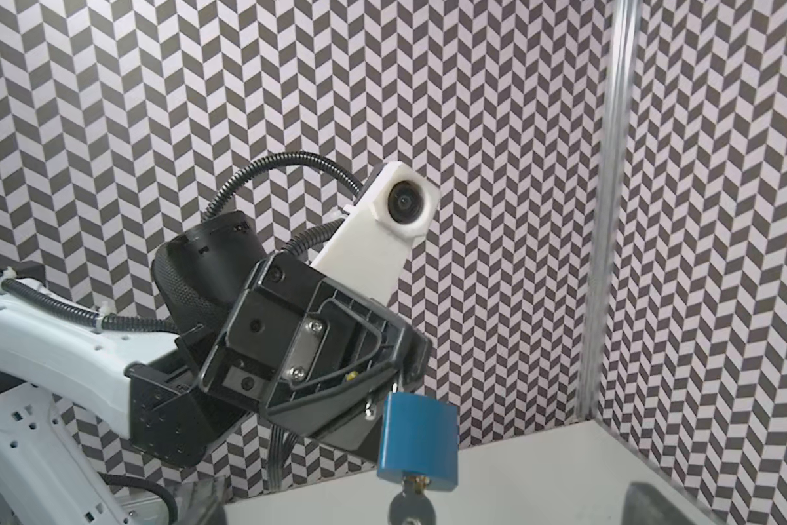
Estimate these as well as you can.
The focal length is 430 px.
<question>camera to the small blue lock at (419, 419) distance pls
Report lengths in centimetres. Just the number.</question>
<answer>13</answer>
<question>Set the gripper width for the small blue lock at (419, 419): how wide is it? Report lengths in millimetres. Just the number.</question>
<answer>24</answer>
